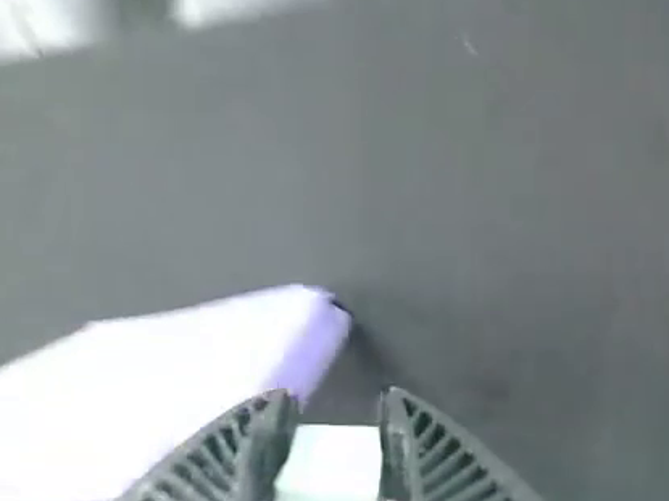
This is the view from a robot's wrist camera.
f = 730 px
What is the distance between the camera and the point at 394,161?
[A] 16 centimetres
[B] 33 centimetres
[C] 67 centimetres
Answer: [B]
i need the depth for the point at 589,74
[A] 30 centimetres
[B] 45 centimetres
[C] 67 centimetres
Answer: [A]
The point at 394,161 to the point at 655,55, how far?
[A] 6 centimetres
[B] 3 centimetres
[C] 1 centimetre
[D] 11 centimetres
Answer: [D]
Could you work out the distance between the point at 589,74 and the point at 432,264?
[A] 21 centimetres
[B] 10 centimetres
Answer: [B]
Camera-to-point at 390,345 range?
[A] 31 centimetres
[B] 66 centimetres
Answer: [A]
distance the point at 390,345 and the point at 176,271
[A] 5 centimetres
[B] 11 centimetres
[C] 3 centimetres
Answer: [B]
